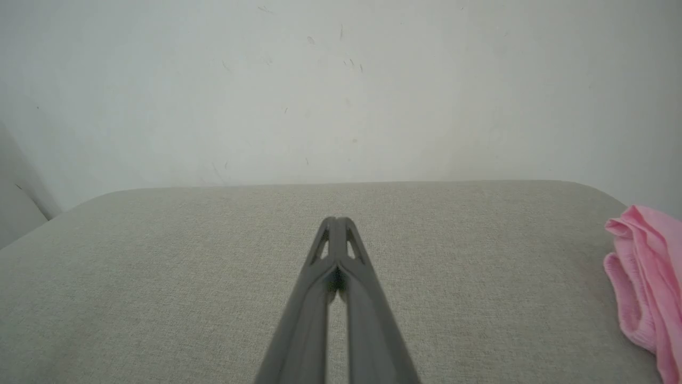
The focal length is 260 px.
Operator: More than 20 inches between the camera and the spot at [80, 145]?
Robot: Yes.
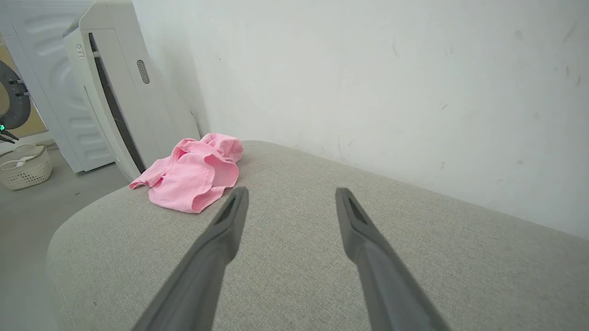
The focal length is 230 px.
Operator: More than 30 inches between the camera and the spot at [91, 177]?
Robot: Yes.
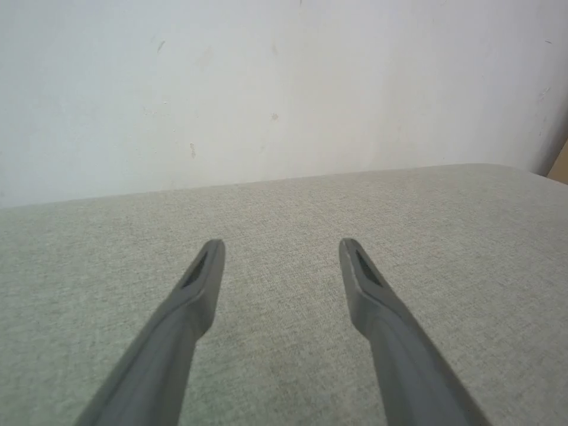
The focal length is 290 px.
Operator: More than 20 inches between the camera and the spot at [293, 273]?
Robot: No.
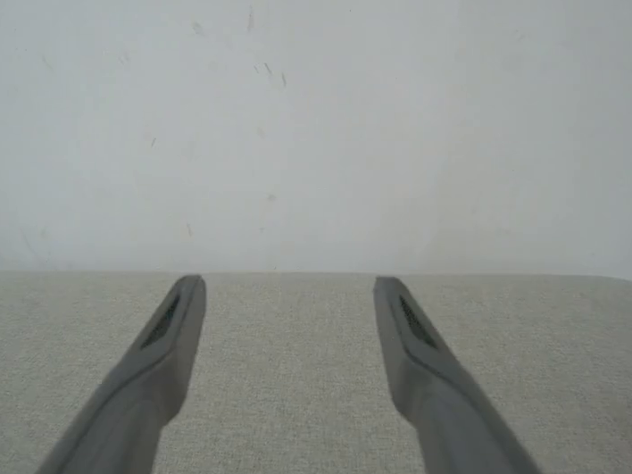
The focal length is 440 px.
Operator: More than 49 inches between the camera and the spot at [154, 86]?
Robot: No.
